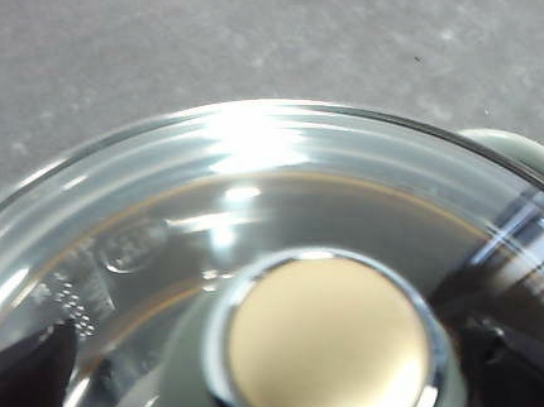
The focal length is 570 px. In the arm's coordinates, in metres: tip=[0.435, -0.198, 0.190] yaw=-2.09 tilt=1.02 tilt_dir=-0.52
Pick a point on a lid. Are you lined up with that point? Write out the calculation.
Lid: at (238, 205)
Going straight down, the gripper lands at: (271, 334)
Gap right in the image ≈ -0.012 m
Gap up in the image ≈ 0.076 m
Image right, in the arm's axes = (cos(yaw), sin(yaw)) = (cos(-2.09), sin(-2.09)) = (-0.496, -0.868)
Image up, in the arm's axes = (-sin(yaw), cos(yaw)) = (0.868, -0.496)
Move = gap right * image right + gap up * image up = -0.012 * (-0.496, -0.868) + 0.076 * (0.868, -0.496) = (0.072, -0.027) m
New position = tip + move = (0.435, -0.198) + (0.072, -0.027) = (0.507, -0.225) m
Length of the move = sqrt(0.072^2 + (-0.027)^2) = 0.077 m
Lined up (within 0.02 m)? 0.077 >= 0.02, so no
